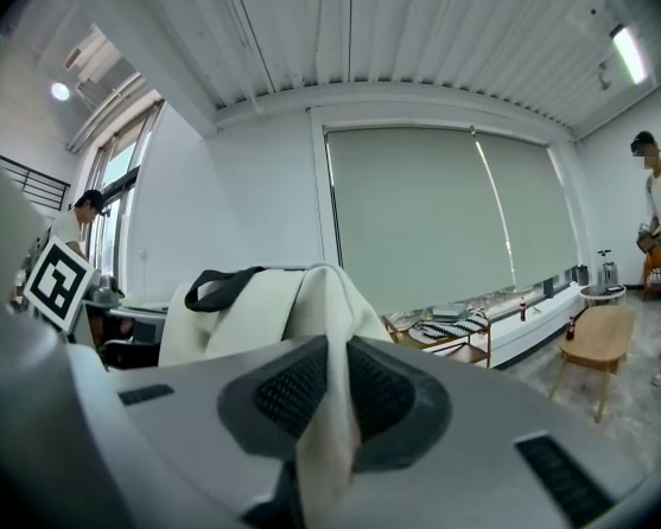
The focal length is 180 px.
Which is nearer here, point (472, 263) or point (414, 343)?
point (414, 343)

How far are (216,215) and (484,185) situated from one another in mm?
2538

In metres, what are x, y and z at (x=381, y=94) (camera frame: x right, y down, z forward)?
(0.453, -1.515, 1.156)

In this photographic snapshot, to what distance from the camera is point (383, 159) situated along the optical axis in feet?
4.646

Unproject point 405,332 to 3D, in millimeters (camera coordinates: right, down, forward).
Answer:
(516, 484, 1167)

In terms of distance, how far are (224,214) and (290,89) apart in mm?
1310

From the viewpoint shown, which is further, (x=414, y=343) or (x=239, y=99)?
(x=239, y=99)

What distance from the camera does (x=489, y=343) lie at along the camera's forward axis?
90.1cm

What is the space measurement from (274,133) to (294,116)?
9.92 inches

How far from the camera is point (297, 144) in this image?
4.265 ft

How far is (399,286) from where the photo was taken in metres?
1.399

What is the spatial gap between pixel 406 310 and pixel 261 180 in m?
1.590

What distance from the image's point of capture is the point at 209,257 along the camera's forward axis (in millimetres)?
1324

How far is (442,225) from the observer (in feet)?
4.503

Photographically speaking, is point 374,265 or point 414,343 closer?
point 414,343

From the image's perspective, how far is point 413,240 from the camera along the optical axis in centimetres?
139.1

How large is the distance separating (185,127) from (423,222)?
107.41 inches

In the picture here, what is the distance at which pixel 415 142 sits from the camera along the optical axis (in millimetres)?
1394

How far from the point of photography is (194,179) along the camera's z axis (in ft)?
4.441

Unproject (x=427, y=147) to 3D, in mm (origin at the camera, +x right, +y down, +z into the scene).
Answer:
(948, -1122, 1386)

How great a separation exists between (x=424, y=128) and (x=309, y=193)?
140.3cm
